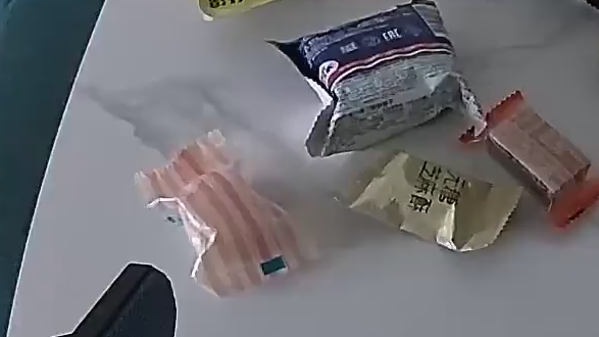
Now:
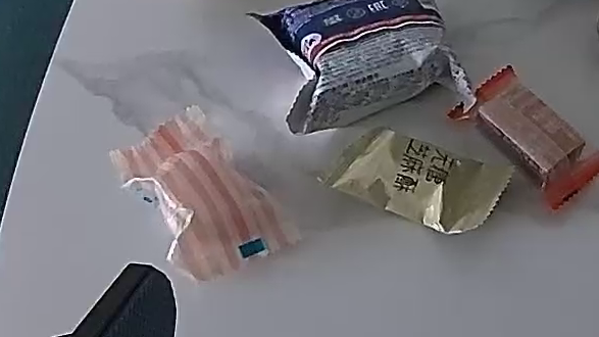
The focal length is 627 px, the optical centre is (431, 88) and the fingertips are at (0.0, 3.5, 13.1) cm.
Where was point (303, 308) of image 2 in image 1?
[321, 322]
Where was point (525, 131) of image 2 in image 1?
[532, 153]
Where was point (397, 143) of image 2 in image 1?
[411, 165]
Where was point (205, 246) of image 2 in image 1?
[227, 263]
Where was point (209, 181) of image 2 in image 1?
[230, 201]
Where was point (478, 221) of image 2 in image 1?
[488, 239]
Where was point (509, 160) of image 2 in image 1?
[518, 181]
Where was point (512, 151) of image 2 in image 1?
[521, 173]
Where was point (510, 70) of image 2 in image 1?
[519, 95]
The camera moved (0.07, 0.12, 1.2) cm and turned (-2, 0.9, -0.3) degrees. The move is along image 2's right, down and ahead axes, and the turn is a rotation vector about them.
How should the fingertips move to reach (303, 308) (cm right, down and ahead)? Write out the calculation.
In image 1: (321, 322)
Lens distortion: too large to triangulate
Estimated depth ~ 20.9 cm
Right of the camera ~ -4.5 cm
Down from the camera ~ 7.8 cm
Offset = (right, down, depth) - fingertips = (-4.5, 7.8, 20.9) - (0.0, 3.5, 13.1) = (-4.5, 4.3, 7.8) cm
Would closing now pinch that exact spot? no
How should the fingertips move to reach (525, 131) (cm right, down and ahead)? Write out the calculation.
In image 1: (532, 153)
Lens distortion: small
Without the rotation = (532, 153) rotated by (2, -0.9, 0.3) degrees = (521, 131)
Parallax in x = 521 - 525 = -4 px, too small to triangulate
Estimated depth ~ 24.2 cm
Right of the camera = (x - centre x) * depth / focal length = (525 - 431) * 24.2 / 627 = 3.6 cm
Down from the camera = (y - centre y) * depth / focal length = (131 - 88) * 24.2 / 627 = 1.7 cm
Offset = (right, down, depth) - fingertips = (3.6, 1.7, 24.2) - (0.0, 3.5, 13.1) = (3.6, -1.8, 11.1) cm
Would closing now pinch that exact spot? no
